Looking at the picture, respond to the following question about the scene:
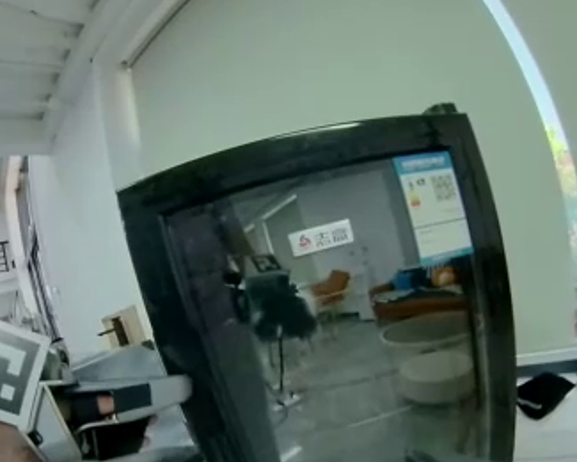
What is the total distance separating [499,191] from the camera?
677mm

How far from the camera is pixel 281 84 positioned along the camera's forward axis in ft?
3.44

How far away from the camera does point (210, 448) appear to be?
0.670ft

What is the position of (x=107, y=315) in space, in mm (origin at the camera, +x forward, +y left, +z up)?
(1577, 1250, -503)

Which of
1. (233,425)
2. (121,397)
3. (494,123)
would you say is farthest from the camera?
(494,123)

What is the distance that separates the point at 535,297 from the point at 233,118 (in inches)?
50.84

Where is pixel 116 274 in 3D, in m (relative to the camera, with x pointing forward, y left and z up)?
(1.419, 1.009, -0.203)

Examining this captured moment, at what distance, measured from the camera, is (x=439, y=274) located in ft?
0.81

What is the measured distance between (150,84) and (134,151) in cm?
41.2

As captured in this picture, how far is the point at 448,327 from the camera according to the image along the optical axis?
23.8 cm

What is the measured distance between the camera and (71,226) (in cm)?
182.8

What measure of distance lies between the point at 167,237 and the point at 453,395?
1.124 ft

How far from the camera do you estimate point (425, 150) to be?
0.871 feet

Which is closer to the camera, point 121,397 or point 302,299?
point 121,397

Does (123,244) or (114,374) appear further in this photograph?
(123,244)

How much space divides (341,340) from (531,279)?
80.9 cm

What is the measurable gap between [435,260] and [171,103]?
155.4 cm

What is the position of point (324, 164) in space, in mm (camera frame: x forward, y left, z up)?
(259, -33, 63)

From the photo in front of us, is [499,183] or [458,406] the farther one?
[499,183]

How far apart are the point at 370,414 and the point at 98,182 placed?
1.83 m

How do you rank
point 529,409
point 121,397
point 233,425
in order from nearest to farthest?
1. point 121,397
2. point 233,425
3. point 529,409

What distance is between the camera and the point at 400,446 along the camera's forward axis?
0.15m

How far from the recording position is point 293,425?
15.8 centimetres
